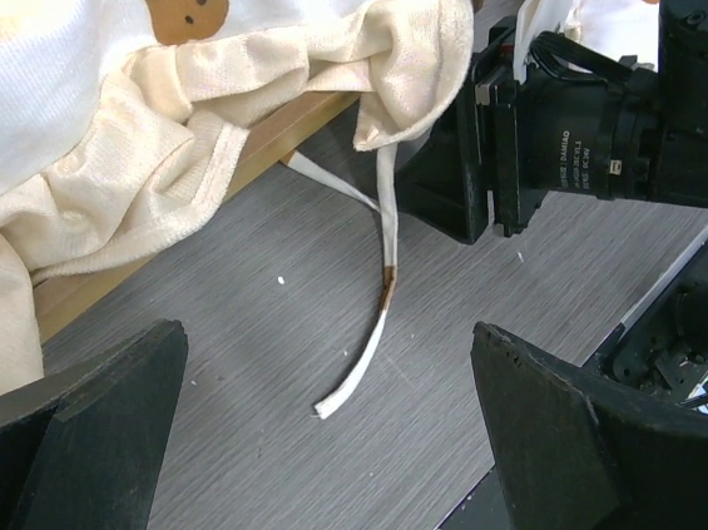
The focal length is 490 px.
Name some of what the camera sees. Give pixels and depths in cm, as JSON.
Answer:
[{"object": "table", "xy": [369, 310], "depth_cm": 32.7}]

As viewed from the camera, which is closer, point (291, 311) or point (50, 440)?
point (50, 440)

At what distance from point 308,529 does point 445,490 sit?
94 mm

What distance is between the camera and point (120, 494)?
0.334 ft

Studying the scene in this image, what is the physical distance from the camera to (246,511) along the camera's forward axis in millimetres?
278

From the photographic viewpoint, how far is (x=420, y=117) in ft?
0.751

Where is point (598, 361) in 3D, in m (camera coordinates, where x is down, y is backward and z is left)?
(0.075, -0.386, -0.191)

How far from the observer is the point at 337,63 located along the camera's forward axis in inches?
8.96

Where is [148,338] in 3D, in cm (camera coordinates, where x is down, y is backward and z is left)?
(1.9, -12.6, 5.4)

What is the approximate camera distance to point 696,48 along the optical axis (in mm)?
154

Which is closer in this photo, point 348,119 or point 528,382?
point 528,382

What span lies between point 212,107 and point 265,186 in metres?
0.108

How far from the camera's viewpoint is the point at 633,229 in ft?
1.389

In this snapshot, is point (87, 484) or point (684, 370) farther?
point (684, 370)

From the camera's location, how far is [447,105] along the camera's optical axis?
22.2 cm

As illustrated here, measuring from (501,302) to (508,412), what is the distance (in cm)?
25.3

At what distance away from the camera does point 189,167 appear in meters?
0.194

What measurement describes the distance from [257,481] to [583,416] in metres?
0.242
